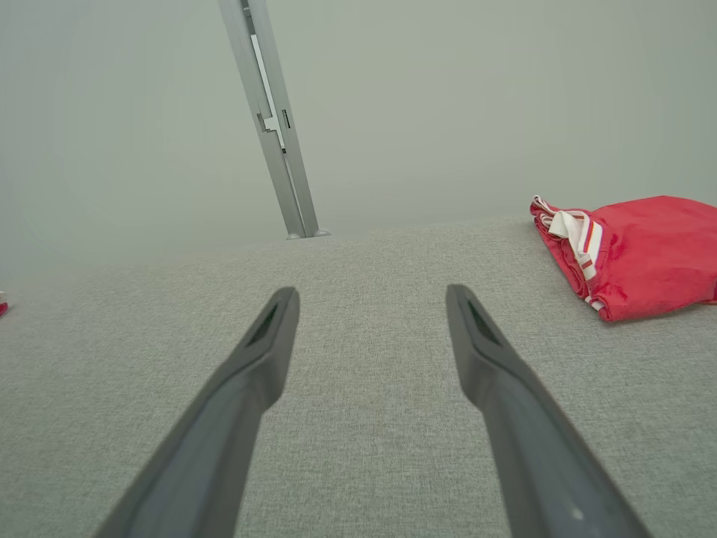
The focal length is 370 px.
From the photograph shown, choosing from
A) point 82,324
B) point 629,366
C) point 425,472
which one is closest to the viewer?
point 425,472

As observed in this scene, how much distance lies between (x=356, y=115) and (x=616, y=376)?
0.63 metres

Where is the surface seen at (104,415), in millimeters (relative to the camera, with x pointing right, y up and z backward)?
(-185, -107, -264)

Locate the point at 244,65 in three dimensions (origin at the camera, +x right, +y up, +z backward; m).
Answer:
(-0.212, 0.379, -0.683)

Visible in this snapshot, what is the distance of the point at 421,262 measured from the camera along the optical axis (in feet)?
1.23

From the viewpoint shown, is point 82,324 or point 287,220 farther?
point 287,220

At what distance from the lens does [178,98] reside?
0.72m

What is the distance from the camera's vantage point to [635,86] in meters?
0.65

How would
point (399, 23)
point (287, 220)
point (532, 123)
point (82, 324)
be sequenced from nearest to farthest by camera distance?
point (82, 324) < point (399, 23) < point (532, 123) < point (287, 220)

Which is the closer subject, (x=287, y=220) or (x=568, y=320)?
(x=568, y=320)

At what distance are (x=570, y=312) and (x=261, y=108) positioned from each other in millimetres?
661

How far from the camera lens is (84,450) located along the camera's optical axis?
24.1cm

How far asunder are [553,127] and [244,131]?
1.979 feet

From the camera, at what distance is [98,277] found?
0.49 meters

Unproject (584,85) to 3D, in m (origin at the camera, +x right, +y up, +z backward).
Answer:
(0.410, 0.333, -0.659)

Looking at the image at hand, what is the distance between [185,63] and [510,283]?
70.8 centimetres

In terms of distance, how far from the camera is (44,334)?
37.6cm

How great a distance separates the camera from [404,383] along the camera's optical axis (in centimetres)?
24.5

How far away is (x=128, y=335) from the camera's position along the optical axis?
344 mm

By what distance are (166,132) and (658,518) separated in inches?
34.80

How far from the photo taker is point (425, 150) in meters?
0.74

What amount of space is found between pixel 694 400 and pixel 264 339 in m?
0.25

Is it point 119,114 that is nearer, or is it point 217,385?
point 217,385
